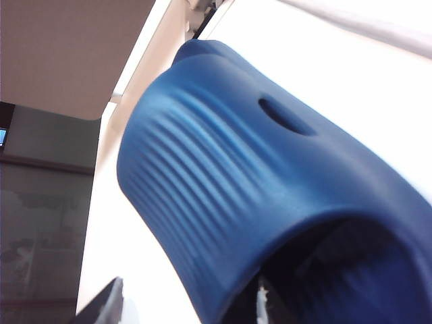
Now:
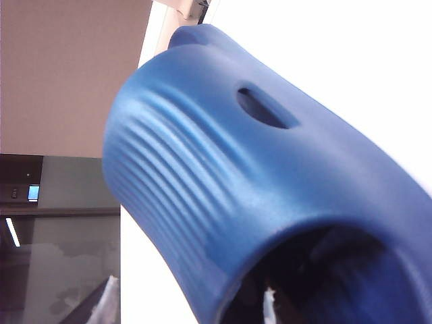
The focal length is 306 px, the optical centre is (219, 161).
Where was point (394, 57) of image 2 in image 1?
[343, 115]
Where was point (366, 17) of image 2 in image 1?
[333, 78]
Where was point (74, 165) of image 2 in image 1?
[47, 116]
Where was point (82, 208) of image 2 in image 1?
[49, 162]
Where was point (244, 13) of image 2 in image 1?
[246, 33]
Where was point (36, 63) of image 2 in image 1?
[38, 18]
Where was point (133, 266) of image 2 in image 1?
[100, 228]
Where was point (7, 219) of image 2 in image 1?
out of view
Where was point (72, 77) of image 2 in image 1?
[70, 39]
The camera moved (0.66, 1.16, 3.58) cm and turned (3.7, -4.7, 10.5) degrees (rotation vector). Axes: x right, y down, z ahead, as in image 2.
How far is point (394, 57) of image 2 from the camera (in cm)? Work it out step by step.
Same point in image 1: (343, 115)
Lens distortion: small
Without the rotation = (343, 115) rotated by (-3.7, 4.7, -10.5) degrees = (363, 109)
Shift in y = 109 − 57 = 52 px
Pixels from centre = 109 − 161 = -52 px
Depth = (focal length × move down − pixels from centre × move ahead) ÷ shift = (306 × 1.16 − (-52) × 3.58) ÷ 52 = (354.96 − (-186.16)) ÷ 52 = 541.12 ÷ 52 = 10.4 cm
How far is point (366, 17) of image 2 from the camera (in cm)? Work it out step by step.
Same point in image 1: (333, 78)
Lens distortion: small
Without the rotation = (333, 78) rotated by (-3.7, 4.7, -10.5) degrees = (344, 75)
Shift in y = 75 − 17 = 58 px
Pixels from centre = 75 − 161 = -86 px
Depth = (focal length × move down − pixels from centre × move ahead) ÷ shift = (306 × 1.16 − (-86) × 3.58) ÷ 58 = (354.96 − (-307.88)) ÷ 58 = 662.84 ÷ 58 = 11.4 cm
